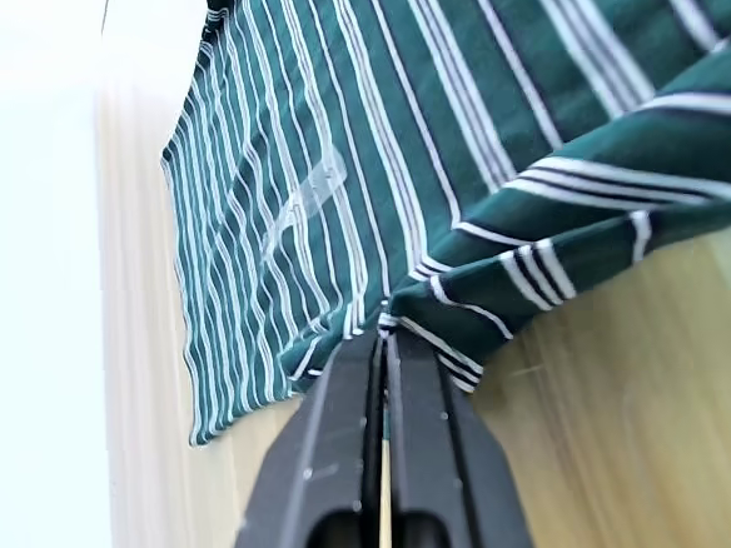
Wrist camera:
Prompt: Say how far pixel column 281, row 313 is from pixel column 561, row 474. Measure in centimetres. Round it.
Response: About 16 centimetres.

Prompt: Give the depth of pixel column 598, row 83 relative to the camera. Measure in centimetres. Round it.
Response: About 10 centimetres.

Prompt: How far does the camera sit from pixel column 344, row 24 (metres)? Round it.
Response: About 0.17 metres.

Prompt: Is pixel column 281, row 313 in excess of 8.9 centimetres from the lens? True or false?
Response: True.

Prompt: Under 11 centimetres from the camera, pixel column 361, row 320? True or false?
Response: False.

